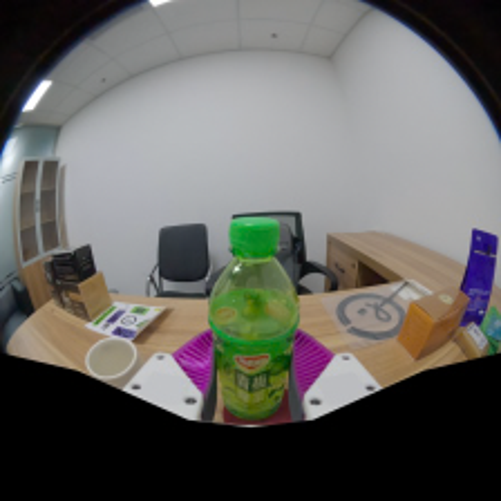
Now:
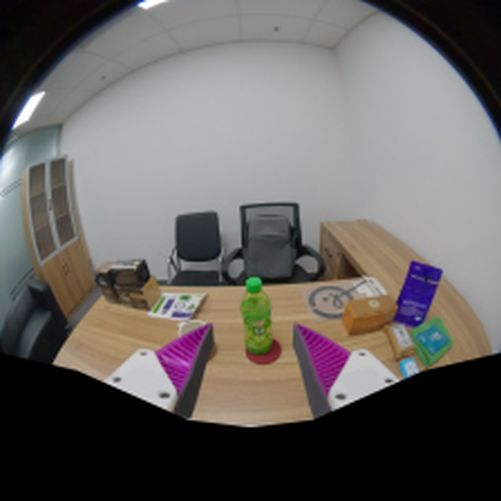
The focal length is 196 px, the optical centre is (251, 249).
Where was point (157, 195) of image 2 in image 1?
[143, 206]
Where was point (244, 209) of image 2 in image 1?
[238, 217]
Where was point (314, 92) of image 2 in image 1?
[313, 99]
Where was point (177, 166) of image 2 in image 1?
[166, 174]
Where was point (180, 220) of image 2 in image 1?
[163, 232]
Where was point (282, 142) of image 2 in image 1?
[281, 149]
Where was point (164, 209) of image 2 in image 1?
[149, 221]
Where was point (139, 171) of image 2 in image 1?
[127, 178]
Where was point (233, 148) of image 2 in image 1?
[227, 155]
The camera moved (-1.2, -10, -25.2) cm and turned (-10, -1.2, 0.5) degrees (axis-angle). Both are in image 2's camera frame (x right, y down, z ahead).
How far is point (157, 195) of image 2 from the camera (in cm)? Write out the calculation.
Same point in image 1: (143, 206)
Lens distortion: too large to triangulate
Depth by eye: about 162.5 cm
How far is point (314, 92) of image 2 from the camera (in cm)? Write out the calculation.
Same point in image 1: (313, 99)
Lens distortion: too large to triangulate
Depth by eye: about 123.0 cm
